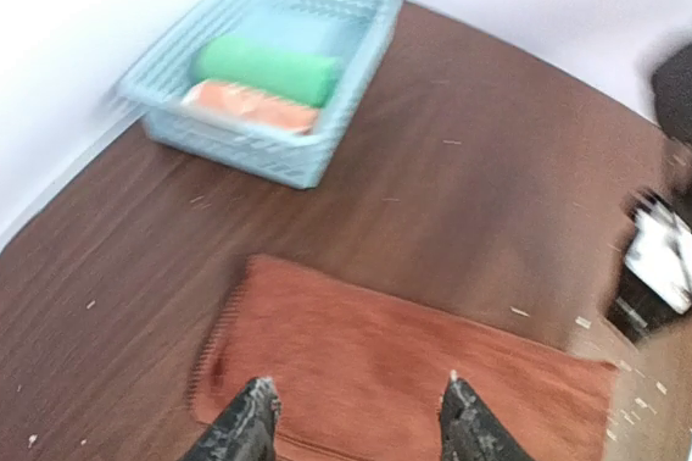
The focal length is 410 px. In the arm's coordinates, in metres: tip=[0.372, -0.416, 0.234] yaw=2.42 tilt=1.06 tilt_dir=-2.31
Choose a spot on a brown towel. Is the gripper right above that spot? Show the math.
Brown towel: at (360, 360)
Where the gripper would land: (343, 433)
Error right in the image ≈ 0.012 m
Error up in the image ≈ 0.059 m
Image right, in the arm's axes = (cos(yaw), sin(yaw)) = (cos(2.42), sin(2.42)) = (-0.751, 0.661)
Image up, in the arm's axes = (-sin(yaw), cos(yaw)) = (-0.661, -0.751)
Move = error right × image right + error up × image up = 0.012 × (-0.751, 0.661) + 0.059 × (-0.661, -0.751) = (-0.048, -0.036) m
Target = tip + move = (0.372, -0.416) + (-0.048, -0.036) = (0.324, -0.452) m
Length of the move = √((-0.048)² + (-0.036)²) = 0.060 m
Lined up (within 0.02 m)? 0.060 ≥ 0.02, so no
